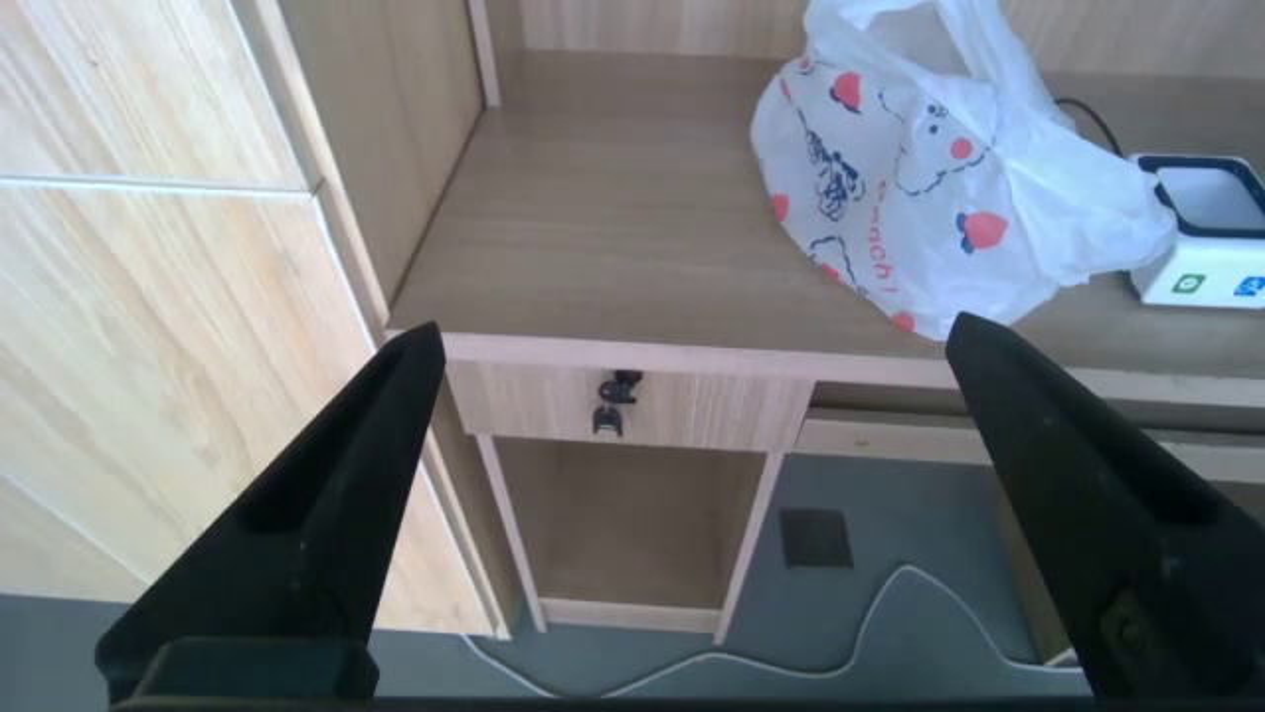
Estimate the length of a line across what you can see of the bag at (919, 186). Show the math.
Actual span ≈ 16.7 cm
Edge pixels: (828, 268), (1040, 79)
Span in the image = √((1040 - 828)² + (268 - 79)²) = 284 px
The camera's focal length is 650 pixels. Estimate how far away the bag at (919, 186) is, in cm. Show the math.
Distance from the camera = focal length × actual span / span in the image = 650 × 16.7 / 284 = 38.2 cm
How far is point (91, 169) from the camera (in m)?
0.371
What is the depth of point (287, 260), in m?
0.413
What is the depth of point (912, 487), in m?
1.113
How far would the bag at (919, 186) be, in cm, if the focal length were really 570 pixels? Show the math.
Distance from the camera = focal length × actual span / span in the image = 570 × 16.7 / 284 = 33.5 cm
